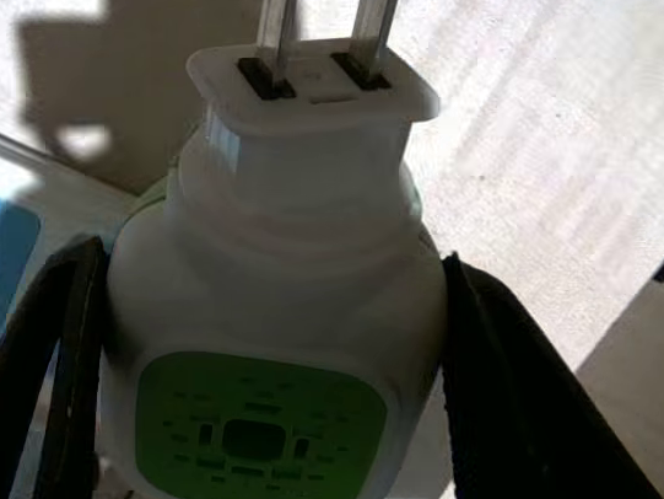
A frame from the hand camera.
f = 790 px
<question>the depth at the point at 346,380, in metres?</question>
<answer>The depth is 0.106m.</answer>
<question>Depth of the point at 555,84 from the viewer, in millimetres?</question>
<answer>214mm from the camera.</answer>
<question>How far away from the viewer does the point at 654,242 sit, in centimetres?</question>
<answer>Close to 22.8cm.</answer>
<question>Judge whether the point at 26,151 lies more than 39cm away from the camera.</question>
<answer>no</answer>
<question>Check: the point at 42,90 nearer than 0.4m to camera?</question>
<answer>yes</answer>
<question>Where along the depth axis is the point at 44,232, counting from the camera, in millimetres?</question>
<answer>Around 167mm.</answer>
